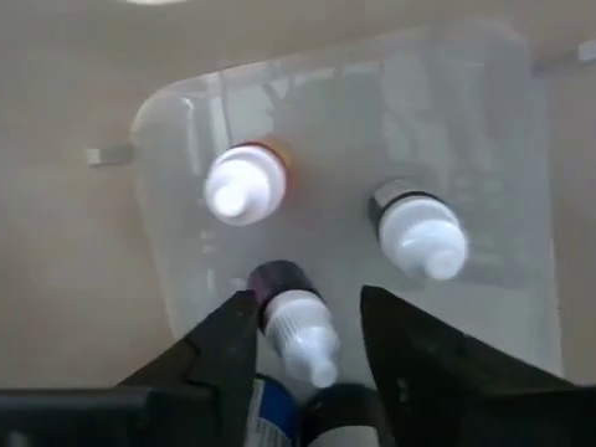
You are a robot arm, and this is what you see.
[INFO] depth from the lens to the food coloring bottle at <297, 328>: 8.6 cm.
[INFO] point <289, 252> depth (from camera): 12.6 cm.
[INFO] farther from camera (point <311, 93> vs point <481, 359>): Point <311, 93>.
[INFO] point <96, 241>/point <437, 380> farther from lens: Point <96, 241>.
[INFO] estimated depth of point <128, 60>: 11.9 cm.
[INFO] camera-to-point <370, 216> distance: 11.9 cm.
